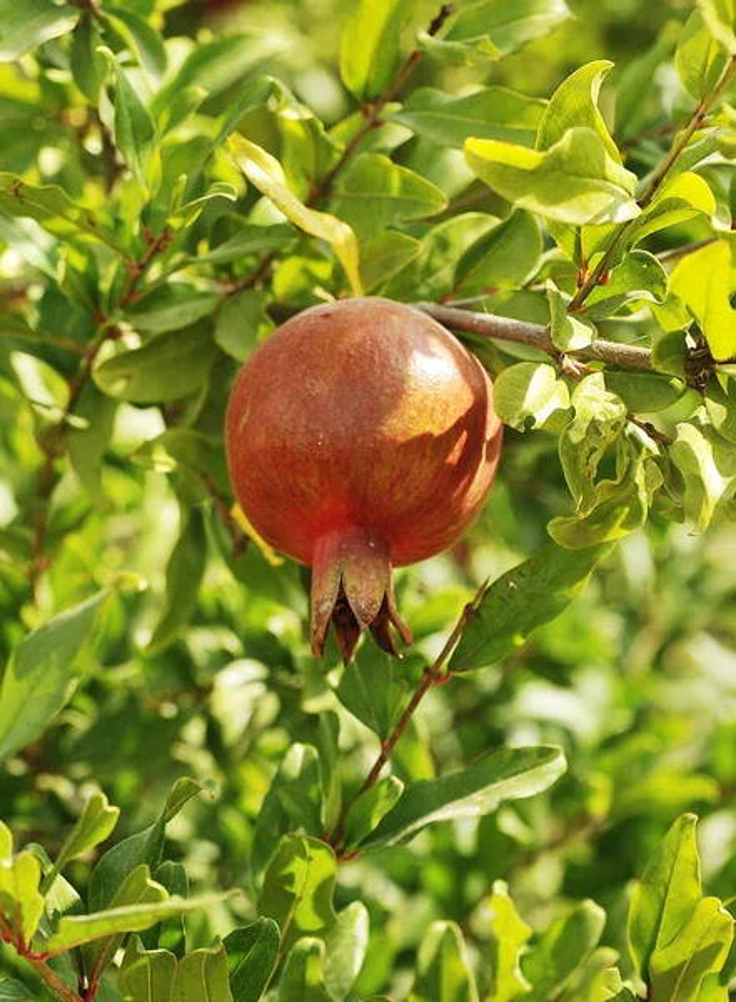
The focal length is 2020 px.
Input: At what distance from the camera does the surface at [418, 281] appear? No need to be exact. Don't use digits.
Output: Six hundred fifty millimetres
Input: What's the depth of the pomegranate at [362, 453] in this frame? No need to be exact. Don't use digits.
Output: Five hundred forty-seven millimetres
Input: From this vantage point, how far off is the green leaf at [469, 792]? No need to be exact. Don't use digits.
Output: Six hundred eight millimetres
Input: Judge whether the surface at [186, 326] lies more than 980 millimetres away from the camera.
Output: No
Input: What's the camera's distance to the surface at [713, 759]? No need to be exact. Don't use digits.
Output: Nine hundred two millimetres
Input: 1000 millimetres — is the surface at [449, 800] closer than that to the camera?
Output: Yes
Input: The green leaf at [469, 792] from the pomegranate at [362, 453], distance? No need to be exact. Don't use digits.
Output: One hundred twenty-two millimetres
